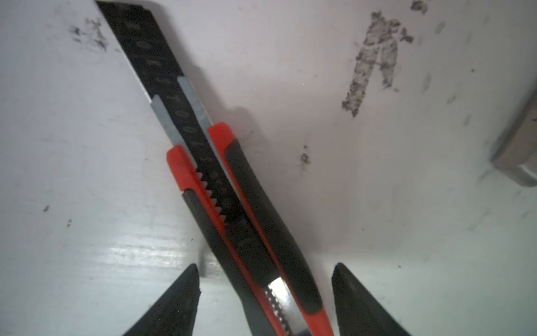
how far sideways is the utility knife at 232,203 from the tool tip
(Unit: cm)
1.5 cm to the left
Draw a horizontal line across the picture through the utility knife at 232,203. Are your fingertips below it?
yes
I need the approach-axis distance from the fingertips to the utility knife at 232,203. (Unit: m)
approximately 0.007 m
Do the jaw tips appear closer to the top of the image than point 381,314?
yes
